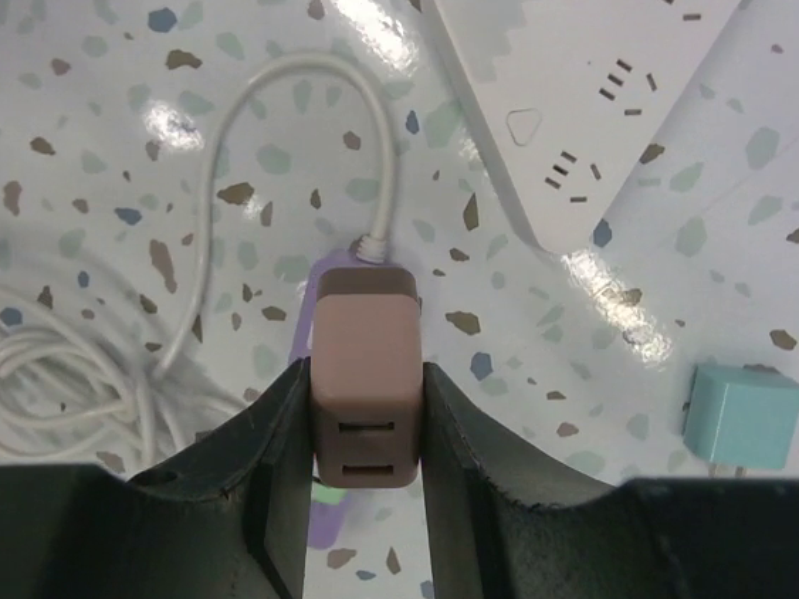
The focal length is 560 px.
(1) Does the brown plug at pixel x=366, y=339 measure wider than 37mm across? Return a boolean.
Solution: false
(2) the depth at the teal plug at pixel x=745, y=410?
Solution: ~259mm
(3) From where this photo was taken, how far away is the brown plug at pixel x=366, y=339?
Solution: ~132mm
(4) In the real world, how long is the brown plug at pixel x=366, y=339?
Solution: ~56mm
